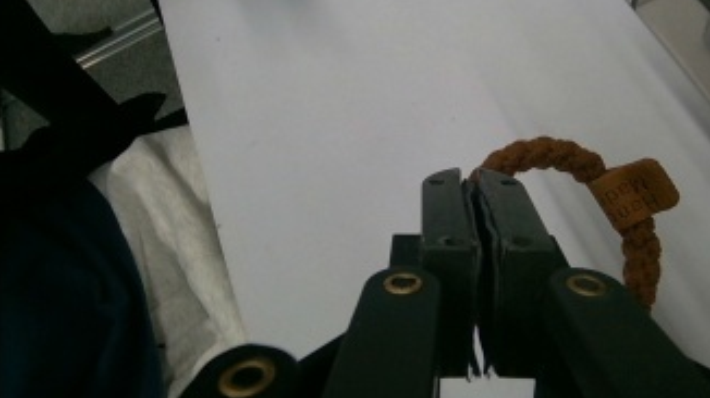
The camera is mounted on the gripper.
Operator: What width must the gripper clear to close on the small orange tag? In cm, please.
Robot: 1.4
Operator: What distance separates the small orange tag from the camera? In cm, please.
Robot: 9.3
